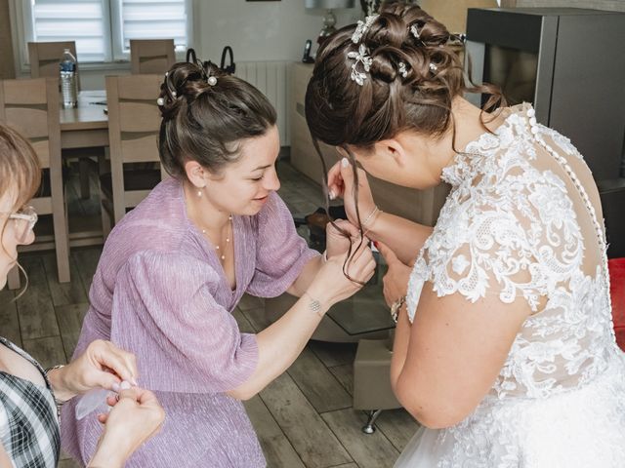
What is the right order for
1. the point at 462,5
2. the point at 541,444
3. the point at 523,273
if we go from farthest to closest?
the point at 462,5 > the point at 541,444 > the point at 523,273

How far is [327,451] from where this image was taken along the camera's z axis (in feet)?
8.52

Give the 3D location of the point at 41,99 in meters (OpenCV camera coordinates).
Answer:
(-1.24, -0.62, 3.78)

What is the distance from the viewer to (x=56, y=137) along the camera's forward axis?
385 centimetres

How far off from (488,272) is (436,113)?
26 centimetres

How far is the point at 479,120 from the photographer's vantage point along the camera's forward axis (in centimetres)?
126

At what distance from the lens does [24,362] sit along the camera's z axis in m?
1.21

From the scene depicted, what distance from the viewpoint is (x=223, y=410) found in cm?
174

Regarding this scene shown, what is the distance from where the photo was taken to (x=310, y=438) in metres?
2.68

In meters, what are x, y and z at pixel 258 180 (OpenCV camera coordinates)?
(-0.11, -0.11, 1.66)

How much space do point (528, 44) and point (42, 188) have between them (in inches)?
96.0

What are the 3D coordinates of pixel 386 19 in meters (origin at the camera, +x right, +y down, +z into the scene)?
(0.11, -0.33, 1.25)

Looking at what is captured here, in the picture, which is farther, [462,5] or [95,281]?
[462,5]

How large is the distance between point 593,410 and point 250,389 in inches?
23.9

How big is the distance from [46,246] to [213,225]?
2794mm

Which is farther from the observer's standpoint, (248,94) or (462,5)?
(462,5)

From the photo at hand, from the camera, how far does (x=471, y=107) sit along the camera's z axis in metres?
1.27

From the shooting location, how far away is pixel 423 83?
47.0 inches

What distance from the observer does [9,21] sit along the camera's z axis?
5711 millimetres

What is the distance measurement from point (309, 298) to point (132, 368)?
44 centimetres

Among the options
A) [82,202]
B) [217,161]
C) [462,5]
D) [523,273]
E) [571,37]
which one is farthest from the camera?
[82,202]

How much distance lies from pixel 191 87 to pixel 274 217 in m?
0.39

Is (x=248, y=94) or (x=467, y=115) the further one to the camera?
(x=248, y=94)
